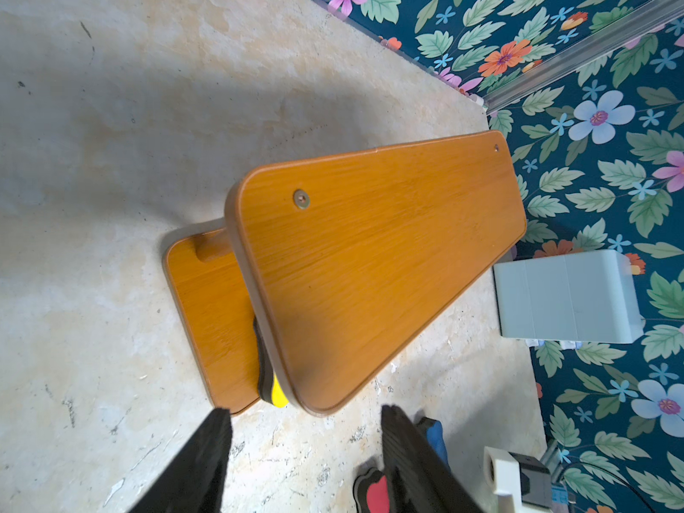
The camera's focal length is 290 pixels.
The camera is separated from the surface at (182,324) by 20.8 cm.
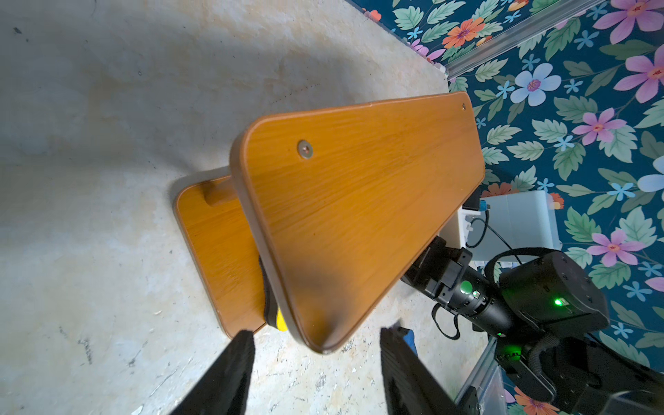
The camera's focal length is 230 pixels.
The camera is separated from the surface at (450,231) by 28.5 cm.
